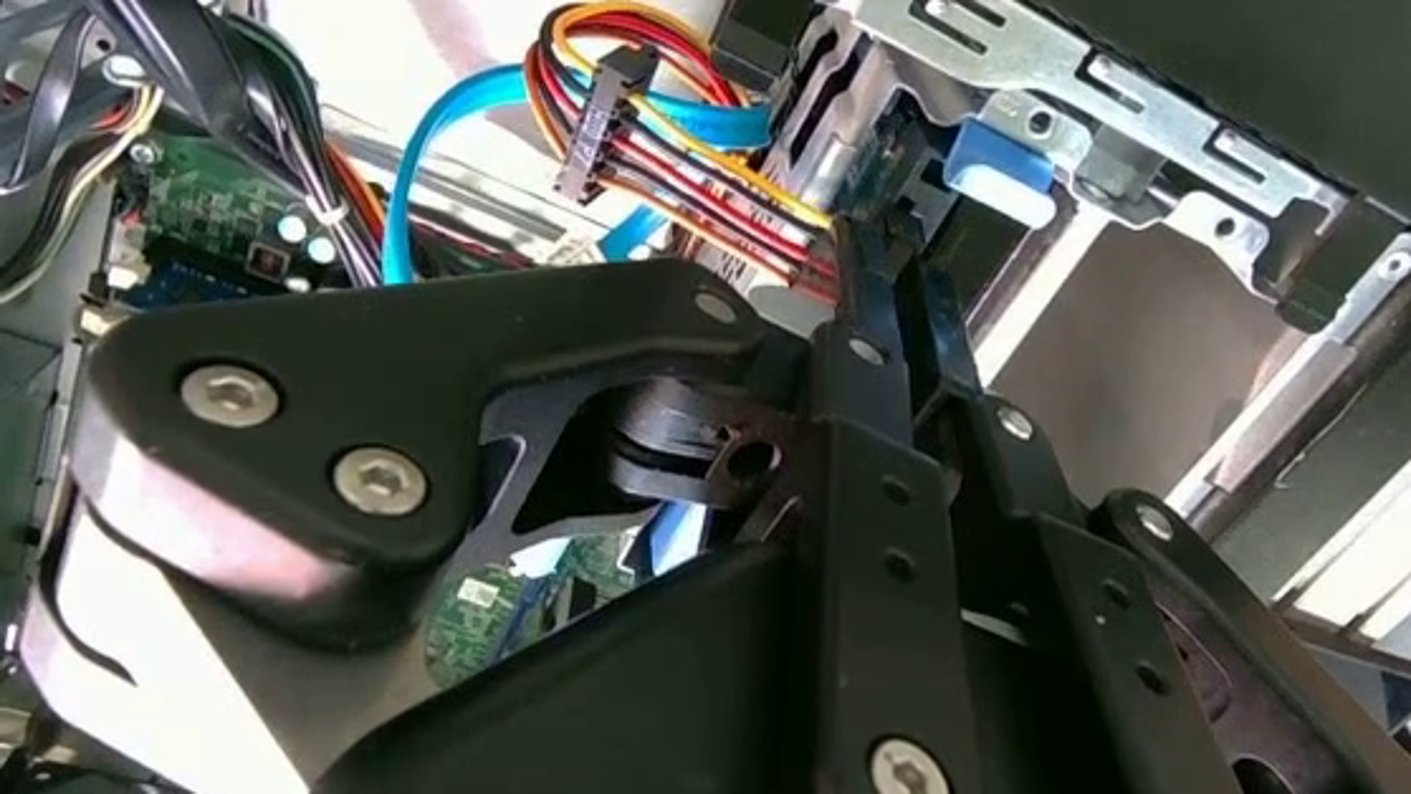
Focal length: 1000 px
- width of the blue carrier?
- 1.1 centimeters
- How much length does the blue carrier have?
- 1.7 centimeters
